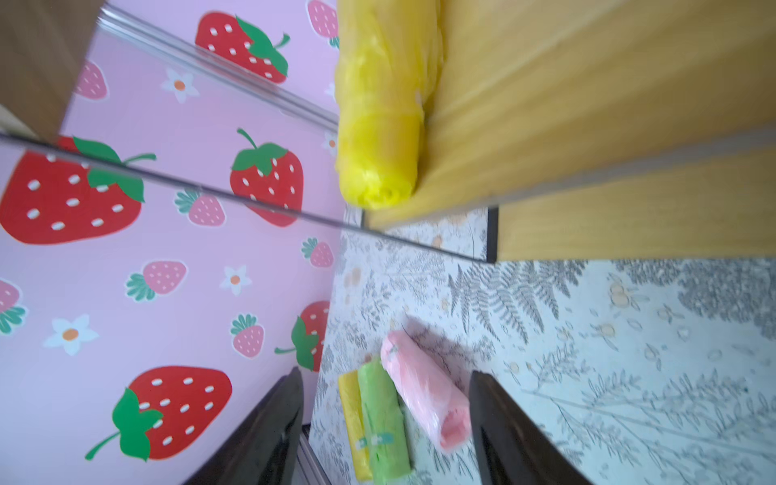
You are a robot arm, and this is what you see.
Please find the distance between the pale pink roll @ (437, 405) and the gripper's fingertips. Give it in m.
about 0.212 m
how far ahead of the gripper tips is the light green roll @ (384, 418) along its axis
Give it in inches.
about 6.3 in
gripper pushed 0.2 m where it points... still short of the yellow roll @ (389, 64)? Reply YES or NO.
NO
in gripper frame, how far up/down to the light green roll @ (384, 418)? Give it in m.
0.273 m down
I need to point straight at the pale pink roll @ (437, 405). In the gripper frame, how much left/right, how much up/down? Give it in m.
0.053 m right, then 0.173 m down
